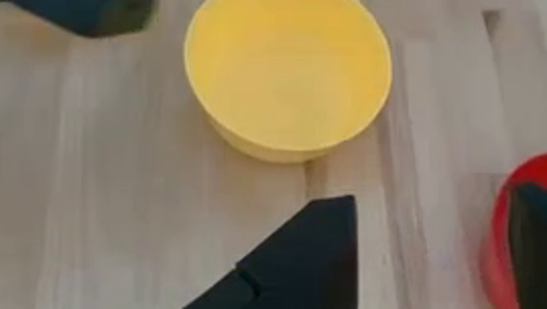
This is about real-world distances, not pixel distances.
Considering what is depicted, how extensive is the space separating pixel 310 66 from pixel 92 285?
0.591 ft

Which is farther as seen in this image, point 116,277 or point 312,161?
point 312,161

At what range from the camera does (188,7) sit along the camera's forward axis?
1.434ft

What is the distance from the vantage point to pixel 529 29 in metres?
0.47

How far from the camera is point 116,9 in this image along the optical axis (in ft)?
0.74

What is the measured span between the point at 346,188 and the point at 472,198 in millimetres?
81

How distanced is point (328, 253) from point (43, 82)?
354 millimetres

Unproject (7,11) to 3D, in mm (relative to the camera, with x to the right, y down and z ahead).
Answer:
(-160, -88, 418)

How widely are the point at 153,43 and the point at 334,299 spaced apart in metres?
0.36

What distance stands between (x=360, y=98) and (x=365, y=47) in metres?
0.03

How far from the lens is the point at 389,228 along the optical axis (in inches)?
15.37

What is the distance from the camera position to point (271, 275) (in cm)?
7.5

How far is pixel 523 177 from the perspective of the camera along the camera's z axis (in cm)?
37.8

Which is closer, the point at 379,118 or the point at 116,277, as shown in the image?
the point at 116,277

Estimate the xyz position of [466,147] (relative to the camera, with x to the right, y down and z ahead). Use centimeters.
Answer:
(12.7, -0.4, 42.0)

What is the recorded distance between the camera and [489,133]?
0.43 metres

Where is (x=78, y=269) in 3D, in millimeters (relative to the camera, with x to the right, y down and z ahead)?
(-98, 58, 360)

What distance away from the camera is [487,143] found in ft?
1.39

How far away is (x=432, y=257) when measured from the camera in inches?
15.21

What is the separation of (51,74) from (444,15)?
266 millimetres
